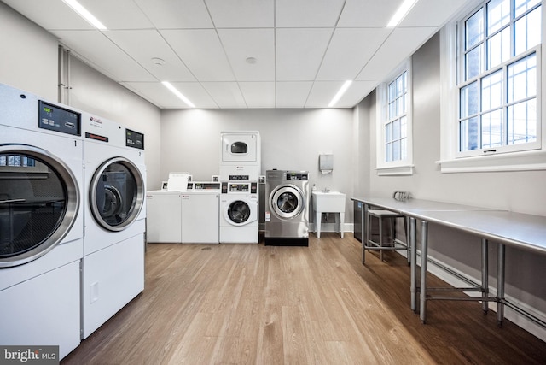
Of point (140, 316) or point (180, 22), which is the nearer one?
point (140, 316)

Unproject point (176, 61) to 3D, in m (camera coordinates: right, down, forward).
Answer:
(-1.22, -1.52, 2.60)

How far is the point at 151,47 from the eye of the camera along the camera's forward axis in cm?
233

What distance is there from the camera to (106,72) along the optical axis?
2906 millimetres

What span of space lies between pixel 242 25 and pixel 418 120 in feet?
7.87

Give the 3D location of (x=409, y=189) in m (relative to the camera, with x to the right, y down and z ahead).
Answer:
(1.85, 0.09, 2.79)

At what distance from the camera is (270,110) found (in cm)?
443

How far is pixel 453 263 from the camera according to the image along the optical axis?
6.85 feet

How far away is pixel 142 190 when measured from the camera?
1903mm

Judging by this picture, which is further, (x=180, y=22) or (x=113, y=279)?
(x=180, y=22)

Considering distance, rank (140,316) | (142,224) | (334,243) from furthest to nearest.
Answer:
(334,243)
(142,224)
(140,316)

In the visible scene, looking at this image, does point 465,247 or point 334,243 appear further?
point 334,243

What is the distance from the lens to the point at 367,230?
9.65 feet

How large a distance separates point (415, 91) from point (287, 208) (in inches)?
97.8

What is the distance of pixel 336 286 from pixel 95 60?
3903mm

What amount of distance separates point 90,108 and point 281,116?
315 cm

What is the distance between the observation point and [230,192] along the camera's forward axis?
11.5 ft

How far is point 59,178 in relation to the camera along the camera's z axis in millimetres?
1239

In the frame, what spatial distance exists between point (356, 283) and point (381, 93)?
3.26m

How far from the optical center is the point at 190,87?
11.1 feet

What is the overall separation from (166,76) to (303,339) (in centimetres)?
352

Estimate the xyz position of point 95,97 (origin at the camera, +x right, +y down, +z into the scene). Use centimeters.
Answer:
(-247, -117, 288)

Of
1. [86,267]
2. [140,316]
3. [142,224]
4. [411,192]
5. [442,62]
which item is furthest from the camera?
[411,192]
